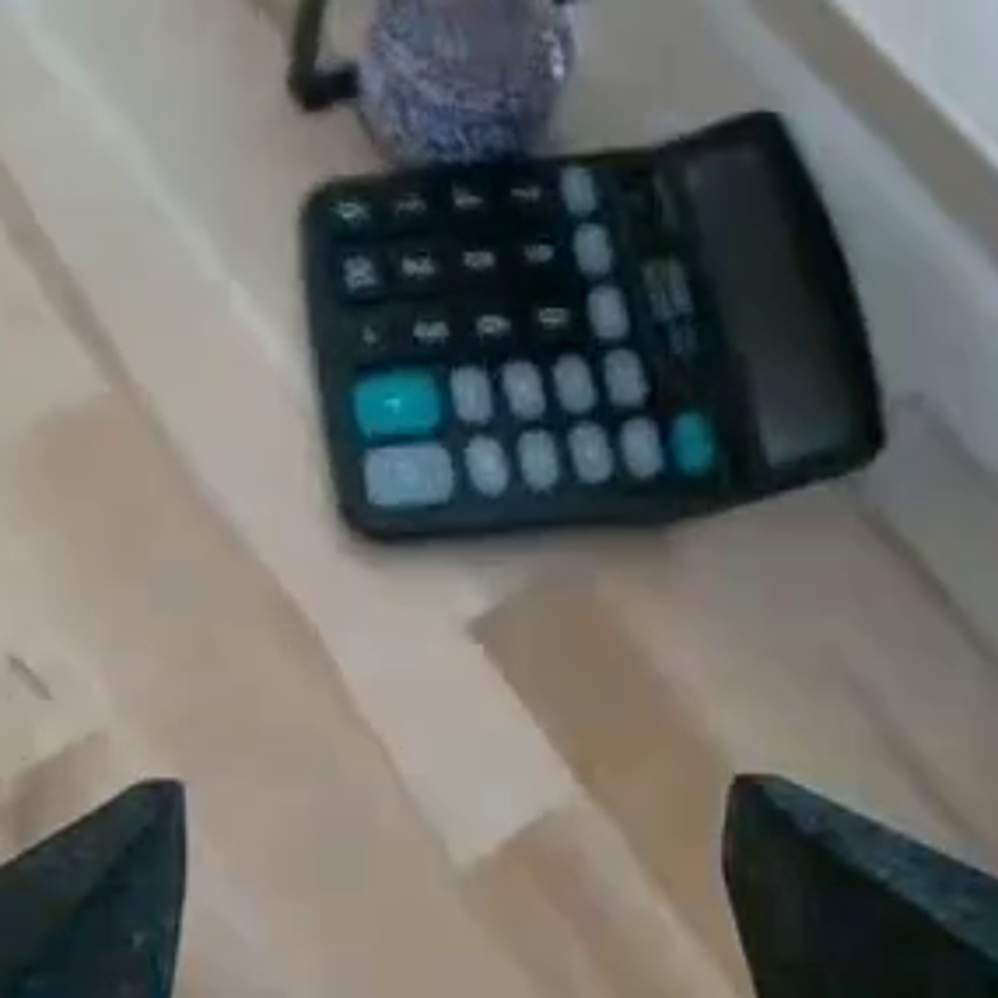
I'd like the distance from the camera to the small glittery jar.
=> Maybe 12.9 in.
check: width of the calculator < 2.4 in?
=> no
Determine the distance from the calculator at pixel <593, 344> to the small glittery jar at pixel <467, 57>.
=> I get 3.9 in.
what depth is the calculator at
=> Looks like 11.8 in.
